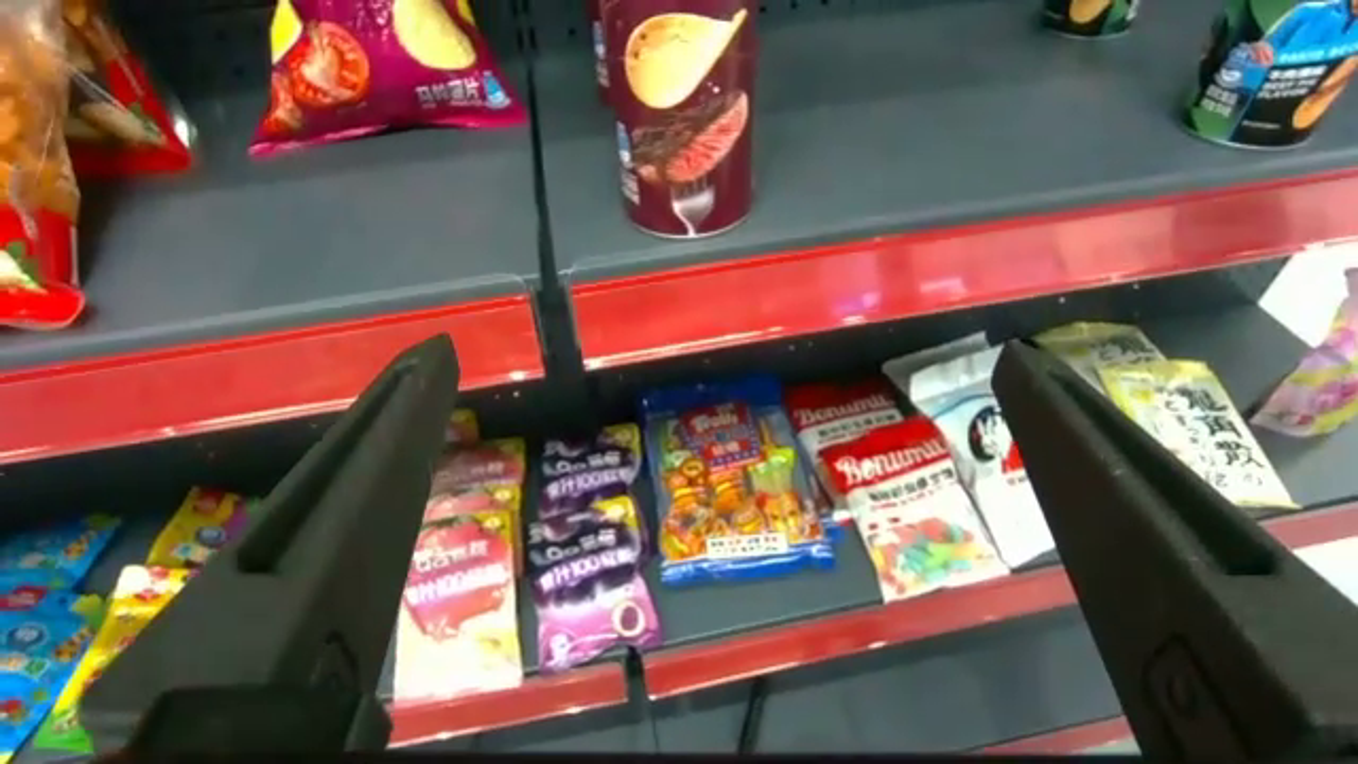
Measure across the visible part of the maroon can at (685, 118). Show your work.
True size ≈ 6.0 cm
Edge pixels: (616, 118), (752, 118)
Apparent size = 752 − 616 = 136 px
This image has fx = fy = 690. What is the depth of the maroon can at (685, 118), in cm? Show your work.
Depth = focal length × true size / apparent size = 690 × 6.0 / 136 = 30.4 cm
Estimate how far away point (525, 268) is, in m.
0.318
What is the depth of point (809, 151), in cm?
38.0
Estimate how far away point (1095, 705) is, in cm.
95.4
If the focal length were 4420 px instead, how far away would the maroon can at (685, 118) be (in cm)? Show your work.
Depth = focal length × true size / apparent size = 4420 × 6.0 / 136 = 195.0 cm
